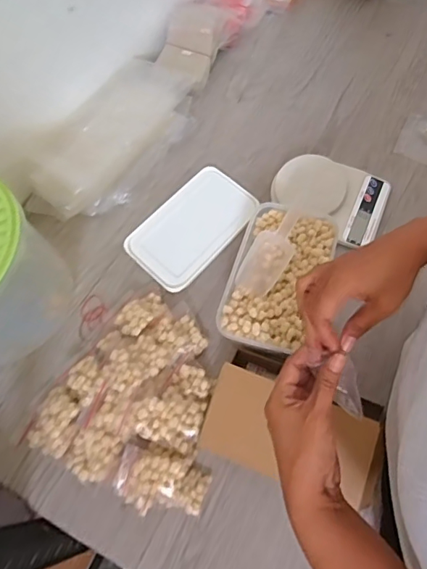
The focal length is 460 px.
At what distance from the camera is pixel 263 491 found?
644 millimetres

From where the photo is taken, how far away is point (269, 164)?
777 mm

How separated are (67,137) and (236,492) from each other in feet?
1.844

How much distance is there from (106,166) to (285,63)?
384mm

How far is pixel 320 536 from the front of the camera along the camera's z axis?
435 millimetres

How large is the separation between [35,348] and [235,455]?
31.5cm

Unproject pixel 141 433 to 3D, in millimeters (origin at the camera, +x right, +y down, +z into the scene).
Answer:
(-66, 149, 637)

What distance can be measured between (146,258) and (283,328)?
260 mm

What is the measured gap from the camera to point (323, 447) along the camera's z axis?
1.478ft

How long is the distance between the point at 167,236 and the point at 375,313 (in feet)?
1.390

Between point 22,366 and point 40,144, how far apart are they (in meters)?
0.314

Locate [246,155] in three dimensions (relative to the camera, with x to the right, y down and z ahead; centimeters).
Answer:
(5.7, -23.3, 78.9)

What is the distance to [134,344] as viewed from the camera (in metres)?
0.688

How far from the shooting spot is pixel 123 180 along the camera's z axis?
0.793 meters

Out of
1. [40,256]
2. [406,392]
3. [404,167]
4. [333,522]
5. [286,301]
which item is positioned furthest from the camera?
[40,256]

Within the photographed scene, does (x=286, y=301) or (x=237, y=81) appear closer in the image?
(x=286, y=301)

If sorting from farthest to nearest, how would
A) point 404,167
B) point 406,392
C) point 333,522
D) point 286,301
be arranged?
1. point 404,167
2. point 286,301
3. point 333,522
4. point 406,392

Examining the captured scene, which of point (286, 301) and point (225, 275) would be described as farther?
point (225, 275)

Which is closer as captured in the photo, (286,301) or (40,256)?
(286,301)

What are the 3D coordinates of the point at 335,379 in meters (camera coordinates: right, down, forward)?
(0.119, 0.080, 0.457)

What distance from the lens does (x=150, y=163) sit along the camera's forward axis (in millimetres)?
797

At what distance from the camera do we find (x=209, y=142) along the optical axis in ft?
2.631

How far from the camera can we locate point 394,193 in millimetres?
695
